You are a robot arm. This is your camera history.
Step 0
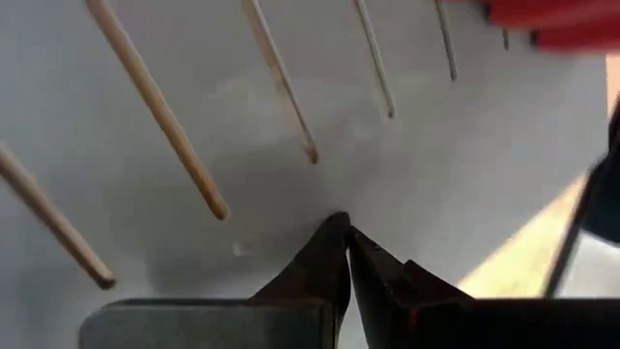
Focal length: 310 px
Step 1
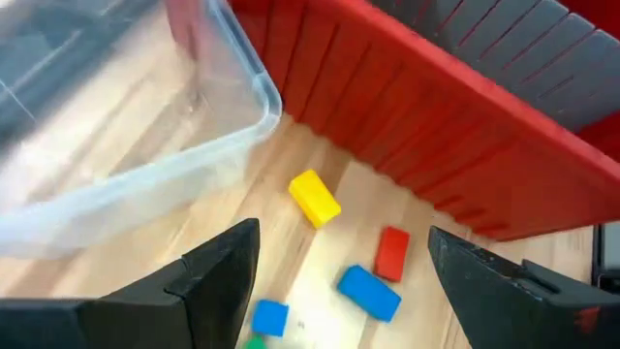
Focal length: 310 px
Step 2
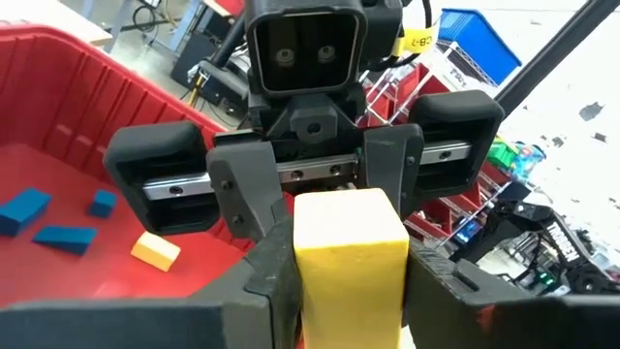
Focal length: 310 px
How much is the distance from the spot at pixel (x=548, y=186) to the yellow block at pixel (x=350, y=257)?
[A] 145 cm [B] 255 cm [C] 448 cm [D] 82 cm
C
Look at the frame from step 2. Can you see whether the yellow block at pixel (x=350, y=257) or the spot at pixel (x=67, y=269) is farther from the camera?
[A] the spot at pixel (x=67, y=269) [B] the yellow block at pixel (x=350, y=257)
A
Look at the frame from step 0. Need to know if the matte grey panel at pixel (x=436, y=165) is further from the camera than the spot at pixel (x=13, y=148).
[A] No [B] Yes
B
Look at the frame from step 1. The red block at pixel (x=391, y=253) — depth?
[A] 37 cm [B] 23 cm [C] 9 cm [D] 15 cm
A
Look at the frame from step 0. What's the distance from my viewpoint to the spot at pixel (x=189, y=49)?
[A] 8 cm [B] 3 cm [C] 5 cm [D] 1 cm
A
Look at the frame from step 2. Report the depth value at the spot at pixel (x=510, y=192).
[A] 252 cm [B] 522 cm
A
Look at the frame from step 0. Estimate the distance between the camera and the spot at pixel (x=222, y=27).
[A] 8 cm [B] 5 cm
A
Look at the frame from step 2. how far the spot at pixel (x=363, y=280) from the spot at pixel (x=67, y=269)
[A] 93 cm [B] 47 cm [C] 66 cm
B
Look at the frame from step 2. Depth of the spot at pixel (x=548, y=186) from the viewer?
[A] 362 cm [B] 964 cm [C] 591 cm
A
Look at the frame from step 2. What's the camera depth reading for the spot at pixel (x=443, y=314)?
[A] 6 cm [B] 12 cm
A
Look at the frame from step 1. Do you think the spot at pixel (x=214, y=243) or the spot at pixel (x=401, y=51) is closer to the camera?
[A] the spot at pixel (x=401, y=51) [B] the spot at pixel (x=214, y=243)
B
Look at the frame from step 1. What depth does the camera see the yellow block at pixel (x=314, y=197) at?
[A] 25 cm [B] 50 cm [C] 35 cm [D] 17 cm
C
